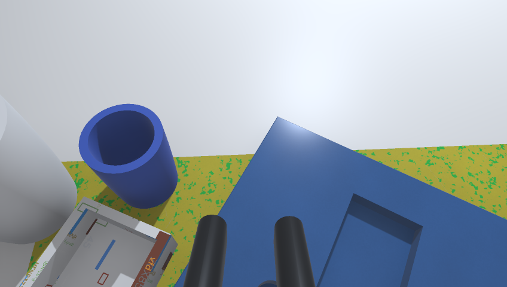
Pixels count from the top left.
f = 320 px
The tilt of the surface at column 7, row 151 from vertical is 0 deg.
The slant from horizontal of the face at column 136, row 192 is 89 deg.
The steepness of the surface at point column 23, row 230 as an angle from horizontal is 85 deg.
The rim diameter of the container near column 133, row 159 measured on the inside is 2.9 cm.
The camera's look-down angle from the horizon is 60 deg.
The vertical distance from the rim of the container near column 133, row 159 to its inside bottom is 4.3 cm.
